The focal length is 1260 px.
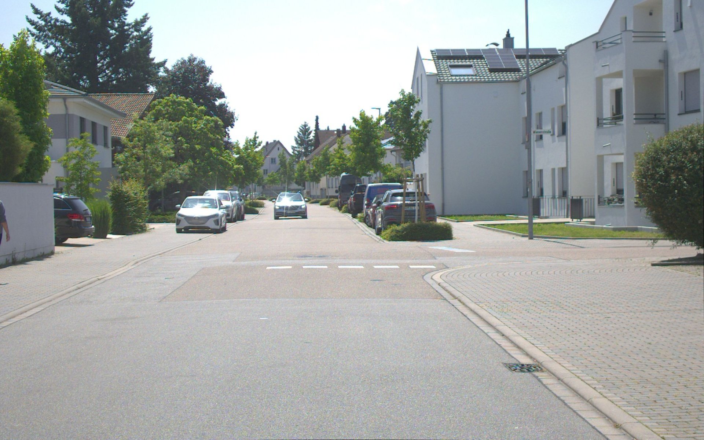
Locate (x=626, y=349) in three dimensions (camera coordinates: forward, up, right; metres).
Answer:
(11.99, -1.27, 2.64)

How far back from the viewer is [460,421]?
27.7 ft

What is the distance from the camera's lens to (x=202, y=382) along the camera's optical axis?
33.2 ft

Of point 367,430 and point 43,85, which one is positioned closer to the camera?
point 367,430

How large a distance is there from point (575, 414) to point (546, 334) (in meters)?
4.44

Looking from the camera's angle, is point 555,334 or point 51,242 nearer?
point 555,334

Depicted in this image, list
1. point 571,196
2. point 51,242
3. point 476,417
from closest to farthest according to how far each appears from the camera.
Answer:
1. point 476,417
2. point 51,242
3. point 571,196

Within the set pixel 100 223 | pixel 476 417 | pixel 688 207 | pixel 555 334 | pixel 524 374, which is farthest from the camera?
pixel 100 223

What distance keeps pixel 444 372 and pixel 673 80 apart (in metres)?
38.2

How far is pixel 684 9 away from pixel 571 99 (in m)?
15.5

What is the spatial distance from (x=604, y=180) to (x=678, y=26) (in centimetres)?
1359

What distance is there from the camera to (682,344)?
12.1m

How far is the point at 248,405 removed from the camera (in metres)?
9.07

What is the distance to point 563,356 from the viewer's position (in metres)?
11.5

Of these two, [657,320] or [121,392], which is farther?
[657,320]

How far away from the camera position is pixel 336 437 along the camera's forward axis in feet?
25.9

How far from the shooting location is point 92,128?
64137 millimetres

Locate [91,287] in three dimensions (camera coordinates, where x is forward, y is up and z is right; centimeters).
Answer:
(2110, -120, -434)

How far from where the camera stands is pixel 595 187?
184 feet

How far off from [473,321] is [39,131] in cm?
1891

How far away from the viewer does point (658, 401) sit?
29.9ft

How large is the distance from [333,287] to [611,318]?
5876mm

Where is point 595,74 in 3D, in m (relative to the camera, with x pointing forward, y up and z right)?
(55.96, 6.21, 10.96)
